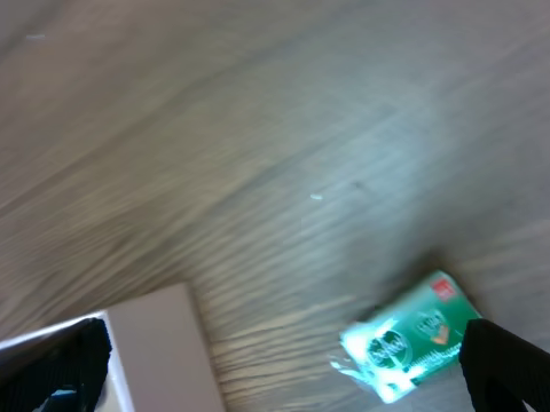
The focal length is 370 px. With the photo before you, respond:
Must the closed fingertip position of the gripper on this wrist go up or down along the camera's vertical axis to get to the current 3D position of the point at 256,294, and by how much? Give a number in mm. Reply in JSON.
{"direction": "down", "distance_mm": 40}

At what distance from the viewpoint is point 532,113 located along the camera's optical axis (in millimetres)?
246

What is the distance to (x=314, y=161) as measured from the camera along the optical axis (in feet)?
0.967

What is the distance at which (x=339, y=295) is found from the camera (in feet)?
0.949

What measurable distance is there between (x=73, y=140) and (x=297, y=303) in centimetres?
27.5

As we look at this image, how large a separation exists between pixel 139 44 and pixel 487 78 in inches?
11.77

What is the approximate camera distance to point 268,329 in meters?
0.309

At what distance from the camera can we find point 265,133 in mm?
308

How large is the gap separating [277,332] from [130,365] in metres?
0.117

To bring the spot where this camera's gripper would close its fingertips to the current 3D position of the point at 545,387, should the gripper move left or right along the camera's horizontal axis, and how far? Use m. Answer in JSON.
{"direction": "right", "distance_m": 0.047}

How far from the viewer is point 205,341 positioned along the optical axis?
32.6 cm

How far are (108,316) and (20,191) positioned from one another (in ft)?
0.815

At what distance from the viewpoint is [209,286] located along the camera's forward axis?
326mm

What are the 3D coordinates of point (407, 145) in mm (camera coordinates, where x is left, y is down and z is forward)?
(-98, -44, 272)

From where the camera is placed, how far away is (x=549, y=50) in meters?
0.242

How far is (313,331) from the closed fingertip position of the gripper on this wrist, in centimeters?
21.4

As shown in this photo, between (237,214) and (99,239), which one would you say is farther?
(99,239)

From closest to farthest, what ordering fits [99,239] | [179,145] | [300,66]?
1. [300,66]
2. [179,145]
3. [99,239]

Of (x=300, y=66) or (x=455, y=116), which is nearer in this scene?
(x=455, y=116)

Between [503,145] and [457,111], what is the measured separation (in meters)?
0.039

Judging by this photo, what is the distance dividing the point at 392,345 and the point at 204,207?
186 millimetres

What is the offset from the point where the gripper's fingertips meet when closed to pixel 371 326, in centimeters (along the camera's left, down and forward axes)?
(-6.6, 5.0, 16.2)

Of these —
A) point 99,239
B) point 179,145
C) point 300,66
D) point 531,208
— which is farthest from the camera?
point 99,239

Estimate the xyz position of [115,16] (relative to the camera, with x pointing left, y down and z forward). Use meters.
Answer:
(0.155, -0.184, 0.359)

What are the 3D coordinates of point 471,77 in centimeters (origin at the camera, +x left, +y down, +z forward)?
(-13.8, -9.1, 25.8)

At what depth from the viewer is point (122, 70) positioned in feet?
1.168
